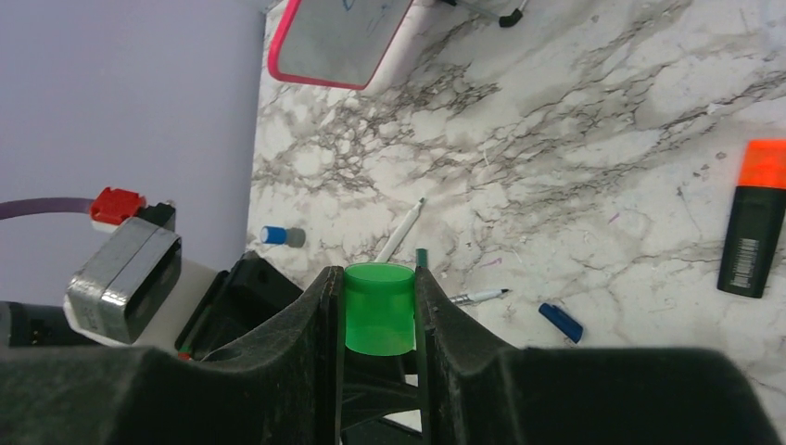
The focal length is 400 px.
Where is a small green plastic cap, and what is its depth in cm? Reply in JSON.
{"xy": [377, 282], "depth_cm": 13.2}
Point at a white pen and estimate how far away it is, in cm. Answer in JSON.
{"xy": [413, 213], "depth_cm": 48.4}
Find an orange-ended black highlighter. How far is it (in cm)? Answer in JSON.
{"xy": [760, 195], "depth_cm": 26.2}
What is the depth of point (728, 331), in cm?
27.7
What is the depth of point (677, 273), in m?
0.301
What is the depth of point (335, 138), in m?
0.622
